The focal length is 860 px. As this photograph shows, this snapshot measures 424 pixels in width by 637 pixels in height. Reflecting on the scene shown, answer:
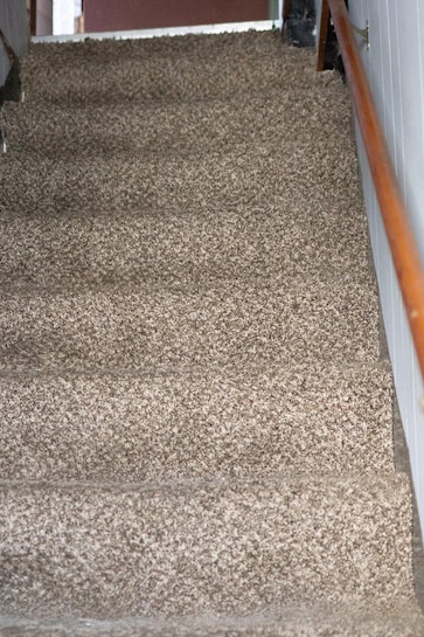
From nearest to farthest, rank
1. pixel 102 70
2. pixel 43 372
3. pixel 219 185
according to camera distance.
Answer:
pixel 43 372, pixel 219 185, pixel 102 70

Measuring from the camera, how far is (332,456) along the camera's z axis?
5.52ft

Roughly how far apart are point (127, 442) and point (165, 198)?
0.93 m

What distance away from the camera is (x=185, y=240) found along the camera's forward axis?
2.22 m

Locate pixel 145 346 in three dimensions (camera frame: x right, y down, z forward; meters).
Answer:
(-0.15, 0.06, 1.94)

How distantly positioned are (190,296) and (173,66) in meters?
1.29

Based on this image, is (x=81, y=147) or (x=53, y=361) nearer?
(x=53, y=361)

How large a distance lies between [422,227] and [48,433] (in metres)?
0.83

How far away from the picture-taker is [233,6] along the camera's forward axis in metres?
4.49

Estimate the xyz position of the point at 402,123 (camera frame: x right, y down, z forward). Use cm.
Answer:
(37, -37, 169)

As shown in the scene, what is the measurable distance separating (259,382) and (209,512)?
335mm

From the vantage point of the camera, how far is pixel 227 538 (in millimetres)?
1469

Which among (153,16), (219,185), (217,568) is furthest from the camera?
(153,16)

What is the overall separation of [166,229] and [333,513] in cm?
100

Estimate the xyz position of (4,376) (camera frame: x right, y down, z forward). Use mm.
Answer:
(-439, 123, 1789)

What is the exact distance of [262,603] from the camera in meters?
1.45

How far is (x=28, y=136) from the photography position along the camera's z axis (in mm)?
2752

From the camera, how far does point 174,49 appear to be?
10.6ft

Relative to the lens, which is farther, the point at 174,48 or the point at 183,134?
the point at 174,48

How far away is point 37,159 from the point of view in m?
2.57

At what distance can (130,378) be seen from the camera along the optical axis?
175cm

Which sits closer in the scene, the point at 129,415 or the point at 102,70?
the point at 129,415

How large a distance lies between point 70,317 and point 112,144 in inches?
33.3
